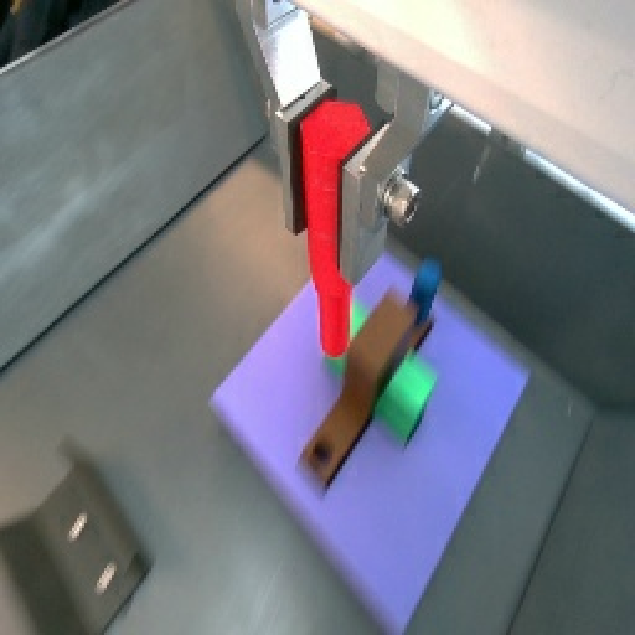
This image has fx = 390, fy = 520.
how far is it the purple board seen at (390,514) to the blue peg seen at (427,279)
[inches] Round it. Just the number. 6
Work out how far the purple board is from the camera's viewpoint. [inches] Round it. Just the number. 13
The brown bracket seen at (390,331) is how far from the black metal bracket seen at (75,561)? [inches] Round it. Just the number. 13
